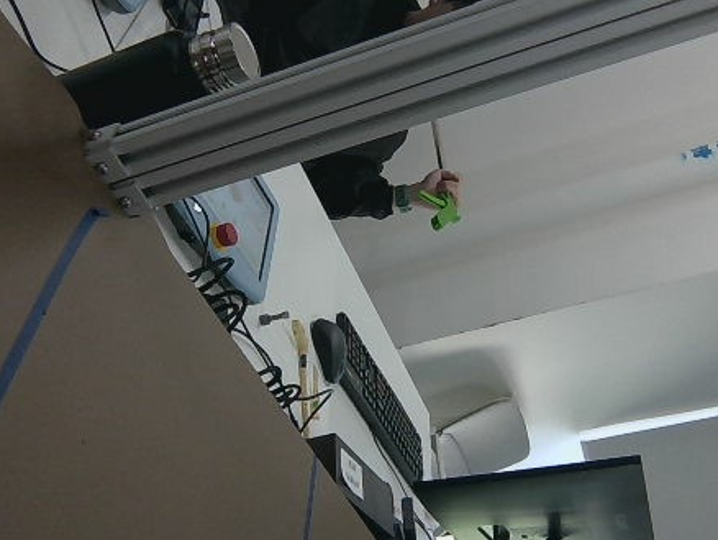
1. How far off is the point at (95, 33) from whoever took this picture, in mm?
854
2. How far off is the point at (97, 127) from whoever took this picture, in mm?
617
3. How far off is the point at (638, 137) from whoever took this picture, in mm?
2733
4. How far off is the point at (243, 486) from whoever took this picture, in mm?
677
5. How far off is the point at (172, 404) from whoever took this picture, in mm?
606
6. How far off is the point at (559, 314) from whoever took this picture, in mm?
2404
